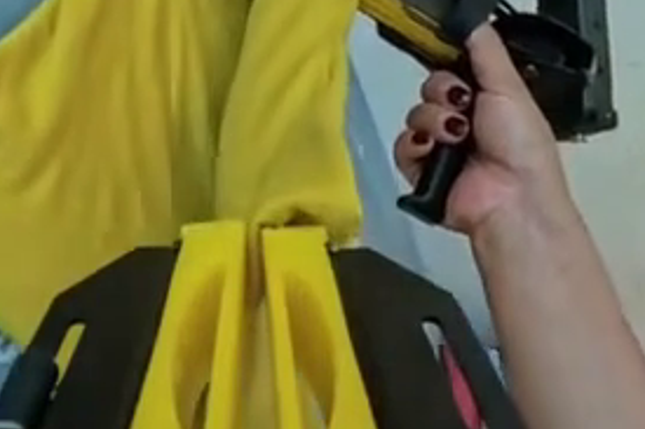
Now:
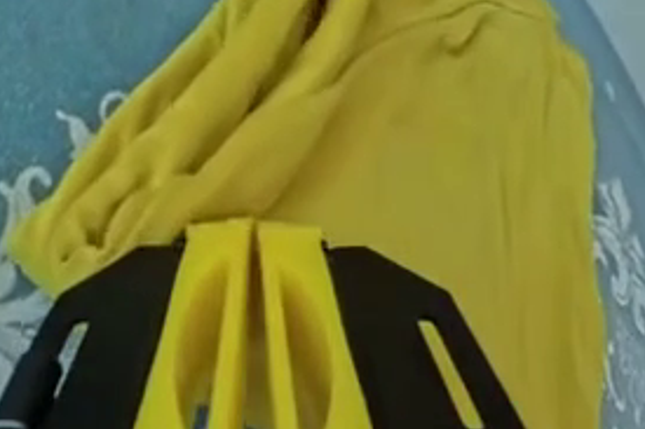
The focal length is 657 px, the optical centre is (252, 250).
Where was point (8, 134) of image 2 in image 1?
out of view
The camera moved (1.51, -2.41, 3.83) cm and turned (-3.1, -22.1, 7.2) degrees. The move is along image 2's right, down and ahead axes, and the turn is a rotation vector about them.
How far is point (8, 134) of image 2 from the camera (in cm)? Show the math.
Same point in image 1: out of view, so can't triangulate
Estimated depth: about 17.5 cm
